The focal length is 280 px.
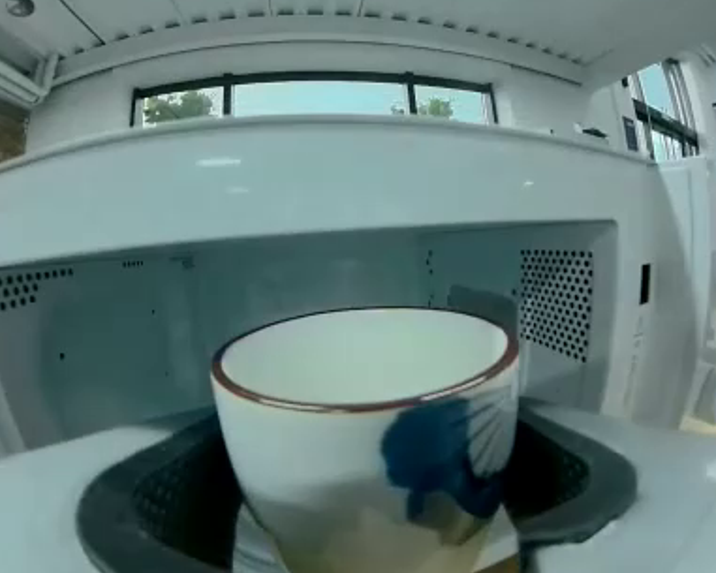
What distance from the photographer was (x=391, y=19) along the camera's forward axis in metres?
1.864

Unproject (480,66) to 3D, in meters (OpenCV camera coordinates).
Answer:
(1.214, -2.159, 2.223)

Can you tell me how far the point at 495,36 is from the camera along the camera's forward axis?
2.016 m

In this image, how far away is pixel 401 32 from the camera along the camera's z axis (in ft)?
6.245

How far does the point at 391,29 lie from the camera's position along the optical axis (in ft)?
6.184

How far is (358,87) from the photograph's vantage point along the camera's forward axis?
7.605ft

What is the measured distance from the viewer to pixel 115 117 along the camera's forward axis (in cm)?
181.9

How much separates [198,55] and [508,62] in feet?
9.449

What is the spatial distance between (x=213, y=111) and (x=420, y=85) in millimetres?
1972

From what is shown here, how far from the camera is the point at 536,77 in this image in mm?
2301

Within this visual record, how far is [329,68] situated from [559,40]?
233.9 centimetres

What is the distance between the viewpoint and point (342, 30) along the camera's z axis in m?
1.828

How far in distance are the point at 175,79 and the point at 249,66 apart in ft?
2.328

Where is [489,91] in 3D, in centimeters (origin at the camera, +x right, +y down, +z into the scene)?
(140.3, -206.1, 246.8)

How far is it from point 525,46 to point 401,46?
138.9cm

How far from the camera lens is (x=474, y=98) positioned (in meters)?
2.491

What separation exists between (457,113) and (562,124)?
1.239 m

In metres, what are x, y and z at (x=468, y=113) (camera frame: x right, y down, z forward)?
(1.140, -1.761, 2.504)
